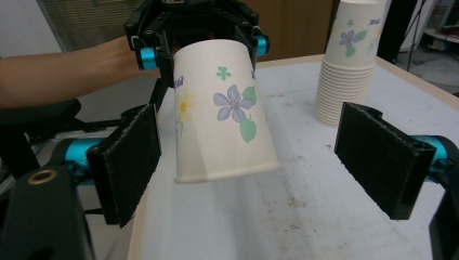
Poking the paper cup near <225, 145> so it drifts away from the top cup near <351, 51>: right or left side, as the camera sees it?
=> Right
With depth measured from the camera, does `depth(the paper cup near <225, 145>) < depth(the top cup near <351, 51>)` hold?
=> Yes
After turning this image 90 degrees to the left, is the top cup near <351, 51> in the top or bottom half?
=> Top
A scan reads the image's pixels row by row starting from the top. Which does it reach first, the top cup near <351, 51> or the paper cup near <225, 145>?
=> The top cup
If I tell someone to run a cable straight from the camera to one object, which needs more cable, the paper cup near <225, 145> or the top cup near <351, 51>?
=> The top cup
